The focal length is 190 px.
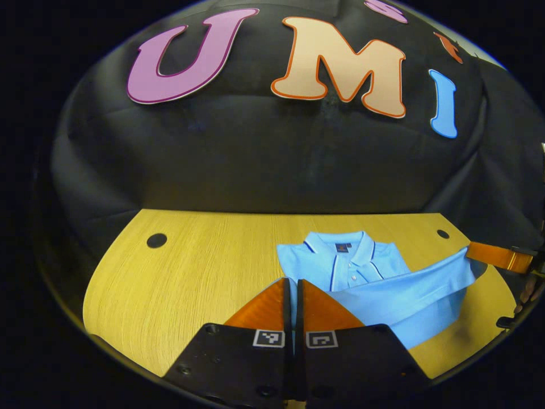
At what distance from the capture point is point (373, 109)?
0.985 ft

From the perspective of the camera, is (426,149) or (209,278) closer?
(209,278)

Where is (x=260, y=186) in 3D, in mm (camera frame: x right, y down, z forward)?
(-29, -48, 413)

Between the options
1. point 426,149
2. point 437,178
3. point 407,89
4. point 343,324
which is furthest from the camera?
point 437,178

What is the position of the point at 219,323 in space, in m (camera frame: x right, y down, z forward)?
(-0.084, 0.193, 0.203)

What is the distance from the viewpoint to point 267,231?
1.320 ft

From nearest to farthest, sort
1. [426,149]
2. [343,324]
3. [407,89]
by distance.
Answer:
[343,324] → [407,89] → [426,149]

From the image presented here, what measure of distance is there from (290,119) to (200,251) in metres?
0.345

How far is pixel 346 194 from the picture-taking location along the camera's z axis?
17.11 inches

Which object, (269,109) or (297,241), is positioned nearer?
(269,109)

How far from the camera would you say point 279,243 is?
367 millimetres

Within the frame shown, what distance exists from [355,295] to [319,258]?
0.143 m

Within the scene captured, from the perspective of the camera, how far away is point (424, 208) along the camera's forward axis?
485 mm

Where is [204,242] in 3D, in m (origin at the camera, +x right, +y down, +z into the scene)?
(-0.145, 0.089, 0.359)

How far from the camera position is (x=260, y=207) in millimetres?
450

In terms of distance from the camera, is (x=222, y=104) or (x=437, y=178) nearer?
(x=222, y=104)

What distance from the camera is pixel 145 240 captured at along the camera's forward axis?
341 mm

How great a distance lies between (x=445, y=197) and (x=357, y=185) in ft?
1.465

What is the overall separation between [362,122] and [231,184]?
33.3cm

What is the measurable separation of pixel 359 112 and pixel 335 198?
0.247 meters

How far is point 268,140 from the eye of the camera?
348 mm

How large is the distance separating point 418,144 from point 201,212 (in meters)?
0.617

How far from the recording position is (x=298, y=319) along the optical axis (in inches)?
3.19
